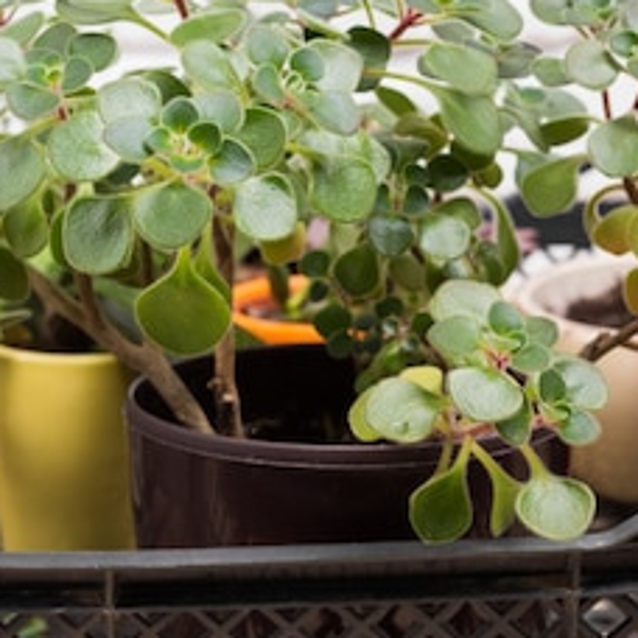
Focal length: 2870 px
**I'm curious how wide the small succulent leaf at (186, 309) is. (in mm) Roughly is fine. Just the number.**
29

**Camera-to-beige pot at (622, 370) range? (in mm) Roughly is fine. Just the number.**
1109

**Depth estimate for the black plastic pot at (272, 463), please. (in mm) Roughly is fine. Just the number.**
918

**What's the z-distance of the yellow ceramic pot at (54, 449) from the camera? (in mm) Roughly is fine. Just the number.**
1047

